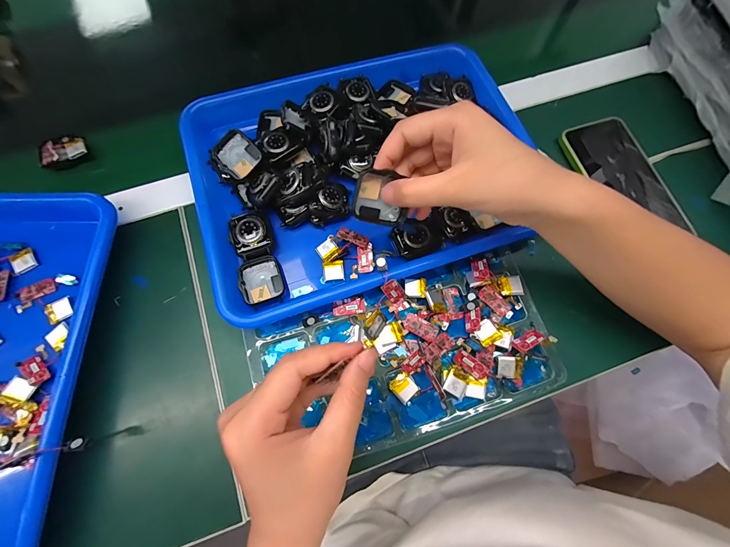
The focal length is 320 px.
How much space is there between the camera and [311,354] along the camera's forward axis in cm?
17.3

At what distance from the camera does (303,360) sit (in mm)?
170

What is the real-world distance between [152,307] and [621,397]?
68.9 centimetres

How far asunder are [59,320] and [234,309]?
162mm

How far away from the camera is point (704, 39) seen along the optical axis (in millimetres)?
333

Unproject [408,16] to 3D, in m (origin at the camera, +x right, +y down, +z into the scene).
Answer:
(0.114, -0.673, 0.848)

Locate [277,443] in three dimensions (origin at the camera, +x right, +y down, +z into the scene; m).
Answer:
(-0.043, 0.083, 0.158)

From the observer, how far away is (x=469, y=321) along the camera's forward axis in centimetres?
29.3

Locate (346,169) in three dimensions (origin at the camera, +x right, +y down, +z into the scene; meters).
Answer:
(-0.018, -0.103, 0.318)

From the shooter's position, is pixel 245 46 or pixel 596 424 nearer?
pixel 596 424

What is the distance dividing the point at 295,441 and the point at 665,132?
499 millimetres

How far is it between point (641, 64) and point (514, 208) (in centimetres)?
37.7

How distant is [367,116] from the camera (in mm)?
317

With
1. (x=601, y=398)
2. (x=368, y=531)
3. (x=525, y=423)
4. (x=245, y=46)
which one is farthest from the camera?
(x=245, y=46)

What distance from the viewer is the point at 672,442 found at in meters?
0.52

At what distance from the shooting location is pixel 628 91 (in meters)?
0.38

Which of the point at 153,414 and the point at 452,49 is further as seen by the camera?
the point at 452,49

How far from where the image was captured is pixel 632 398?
0.54 meters

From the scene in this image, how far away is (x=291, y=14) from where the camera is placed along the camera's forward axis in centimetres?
90.0

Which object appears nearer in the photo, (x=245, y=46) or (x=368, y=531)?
(x=368, y=531)

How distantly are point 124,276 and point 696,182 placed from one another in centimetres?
58.2

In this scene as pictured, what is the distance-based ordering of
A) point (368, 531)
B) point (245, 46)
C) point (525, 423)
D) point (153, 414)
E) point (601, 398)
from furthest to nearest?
point (245, 46), point (601, 398), point (525, 423), point (368, 531), point (153, 414)
